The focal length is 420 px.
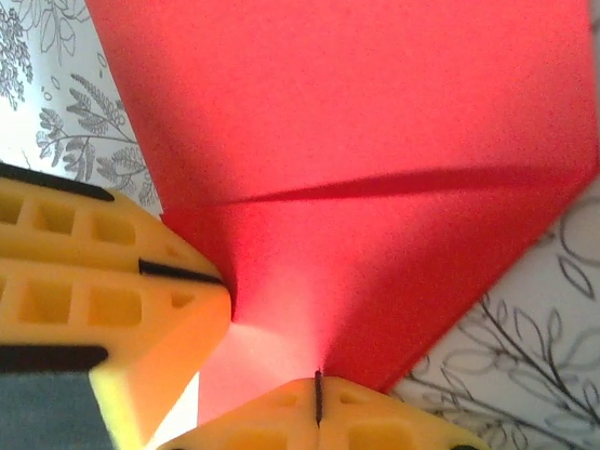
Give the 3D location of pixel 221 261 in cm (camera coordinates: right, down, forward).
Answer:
(-1.9, 0.9, 10.4)

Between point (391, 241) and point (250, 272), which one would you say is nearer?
point (391, 241)

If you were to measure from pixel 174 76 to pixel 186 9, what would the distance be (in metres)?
0.015

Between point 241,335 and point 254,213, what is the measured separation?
0.036 meters

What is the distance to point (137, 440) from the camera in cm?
8.8

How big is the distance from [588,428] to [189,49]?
98 mm

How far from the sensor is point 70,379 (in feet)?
0.226

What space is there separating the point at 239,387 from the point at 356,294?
56mm

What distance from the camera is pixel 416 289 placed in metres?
0.069

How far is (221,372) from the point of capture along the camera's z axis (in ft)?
0.395

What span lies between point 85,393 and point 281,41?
69 millimetres

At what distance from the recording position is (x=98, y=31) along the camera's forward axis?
0.112 meters

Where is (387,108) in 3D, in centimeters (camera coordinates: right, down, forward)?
(1.3, -1.8, 6.4)

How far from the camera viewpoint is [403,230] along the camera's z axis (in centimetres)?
6.7

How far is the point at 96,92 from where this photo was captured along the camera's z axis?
12.3cm

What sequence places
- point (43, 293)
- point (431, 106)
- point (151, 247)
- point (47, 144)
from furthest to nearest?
point (47, 144)
point (151, 247)
point (43, 293)
point (431, 106)

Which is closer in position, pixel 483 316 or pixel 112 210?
pixel 483 316

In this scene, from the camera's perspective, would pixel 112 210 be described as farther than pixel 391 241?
Yes

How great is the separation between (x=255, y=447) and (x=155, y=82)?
0.082m

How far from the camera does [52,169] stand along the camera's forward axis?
0.165 meters

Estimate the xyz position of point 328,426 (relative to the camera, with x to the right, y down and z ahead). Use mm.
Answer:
(5, 33, 67)

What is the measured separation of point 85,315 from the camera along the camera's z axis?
78mm

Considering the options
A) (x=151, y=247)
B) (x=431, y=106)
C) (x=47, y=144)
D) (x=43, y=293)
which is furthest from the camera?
(x=47, y=144)
